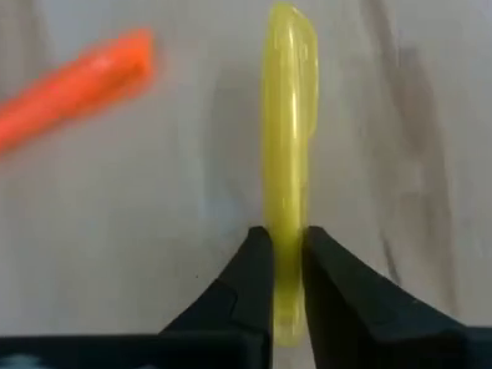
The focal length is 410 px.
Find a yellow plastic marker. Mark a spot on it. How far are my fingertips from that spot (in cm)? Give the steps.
Where the fingertips would meet: pixel (294, 250), depth ≈ 10.9 cm
Yellow plastic marker: pixel (289, 52), depth ≈ 10.8 cm
Forward = object depth - fingertip depth = 10.8 - 10.9 = -0.1 cm
Right of the fingertips ≈ -0.1 cm
Down from the fingertips ≈ -5.3 cm
Total distance = sqrt(forward^2 + right^2 + down^2) = sqrt((-0.1)^2 + (-0.1)^2 + (-5.3)^2) = 5.3 cm
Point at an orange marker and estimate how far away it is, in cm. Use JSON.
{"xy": [110, 75], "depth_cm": 12.2}
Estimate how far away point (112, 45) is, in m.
0.12
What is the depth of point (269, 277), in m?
0.08
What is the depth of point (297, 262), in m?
0.11
